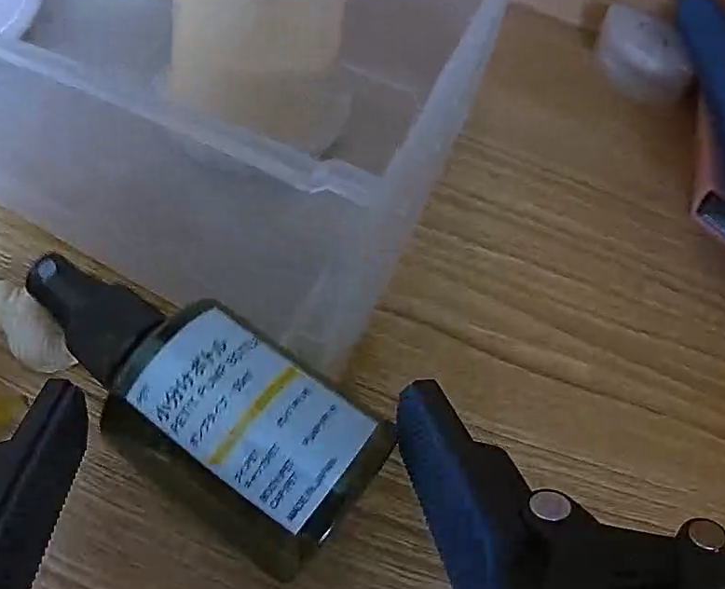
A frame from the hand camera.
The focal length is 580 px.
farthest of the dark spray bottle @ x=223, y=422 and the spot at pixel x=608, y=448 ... The spot at pixel x=608, y=448.
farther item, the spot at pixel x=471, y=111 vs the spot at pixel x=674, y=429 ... The spot at pixel x=471, y=111.
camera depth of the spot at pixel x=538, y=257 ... 18.9 centimeters.
